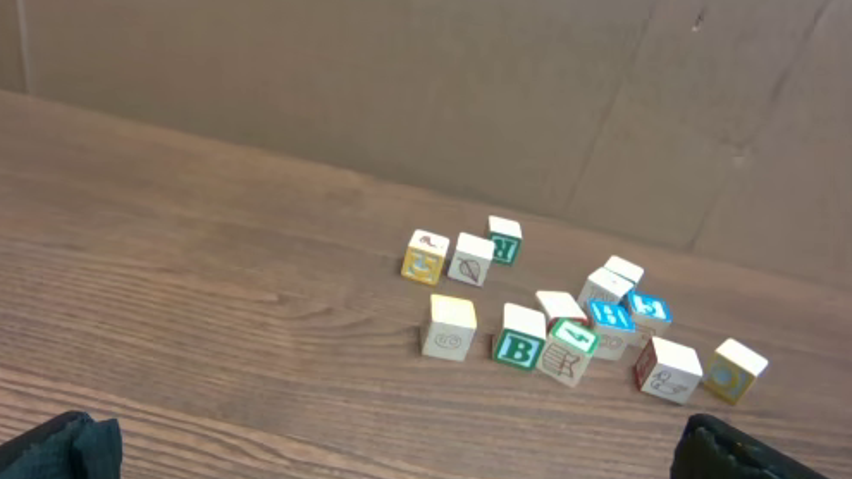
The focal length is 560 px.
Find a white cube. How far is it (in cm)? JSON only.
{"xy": [474, 248], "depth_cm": 46.2}
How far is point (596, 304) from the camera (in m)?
0.425
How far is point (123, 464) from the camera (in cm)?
8.9
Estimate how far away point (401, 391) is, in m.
0.347
